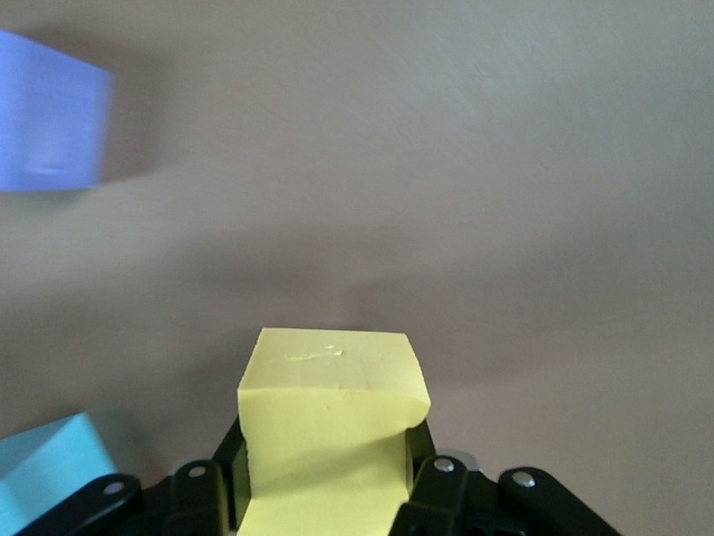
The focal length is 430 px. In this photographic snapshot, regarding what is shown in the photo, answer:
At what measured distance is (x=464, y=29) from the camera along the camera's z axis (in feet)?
0.705

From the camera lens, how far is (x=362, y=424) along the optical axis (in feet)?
0.445

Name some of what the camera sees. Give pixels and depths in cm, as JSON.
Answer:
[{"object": "purple cube", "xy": [50, 111], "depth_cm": 18.8}, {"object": "yellow cube", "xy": [329, 430], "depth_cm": 13.5}]

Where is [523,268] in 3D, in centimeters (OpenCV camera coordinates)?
(9.2, -0.1, 24.1)

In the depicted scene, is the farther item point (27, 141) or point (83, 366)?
point (83, 366)

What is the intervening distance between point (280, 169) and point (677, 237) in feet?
0.727

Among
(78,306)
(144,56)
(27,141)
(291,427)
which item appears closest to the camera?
(291,427)

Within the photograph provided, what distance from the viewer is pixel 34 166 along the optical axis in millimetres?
186

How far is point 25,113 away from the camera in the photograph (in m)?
0.174

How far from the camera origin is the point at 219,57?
0.709 feet

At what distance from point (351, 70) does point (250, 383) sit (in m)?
0.163

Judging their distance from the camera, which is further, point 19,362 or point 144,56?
point 19,362

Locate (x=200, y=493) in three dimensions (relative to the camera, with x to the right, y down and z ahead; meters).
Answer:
(-0.039, 0.054, 0.104)

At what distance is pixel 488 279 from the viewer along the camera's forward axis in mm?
242

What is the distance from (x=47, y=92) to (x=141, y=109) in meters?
0.044

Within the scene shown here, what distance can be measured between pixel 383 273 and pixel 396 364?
90 millimetres

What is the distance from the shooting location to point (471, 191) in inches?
9.11

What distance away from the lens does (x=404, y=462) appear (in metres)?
0.138
